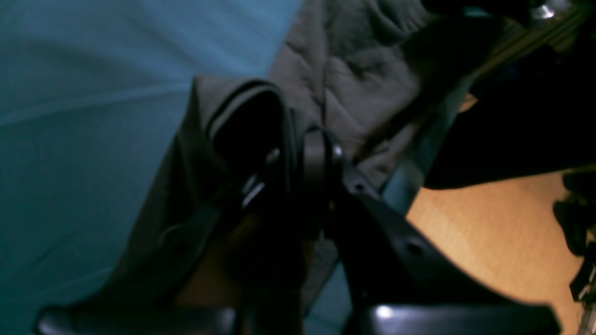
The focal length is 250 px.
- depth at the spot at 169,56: 22.6 cm
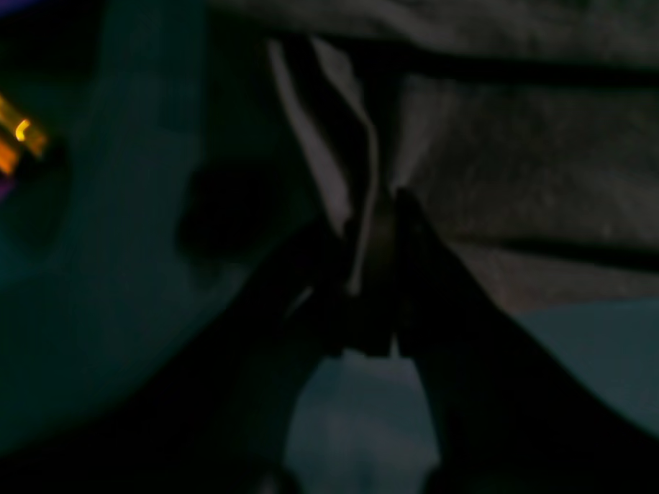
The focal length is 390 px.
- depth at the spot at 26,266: 10.9 cm
